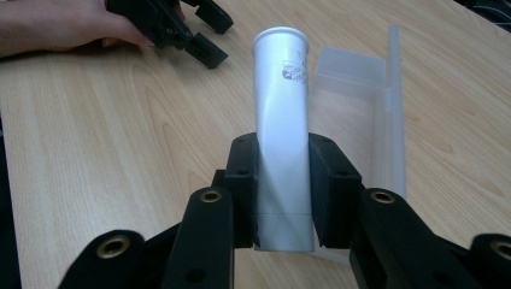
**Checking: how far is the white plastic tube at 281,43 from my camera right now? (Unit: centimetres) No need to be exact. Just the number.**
12

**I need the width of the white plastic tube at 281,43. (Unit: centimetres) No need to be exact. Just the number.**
2

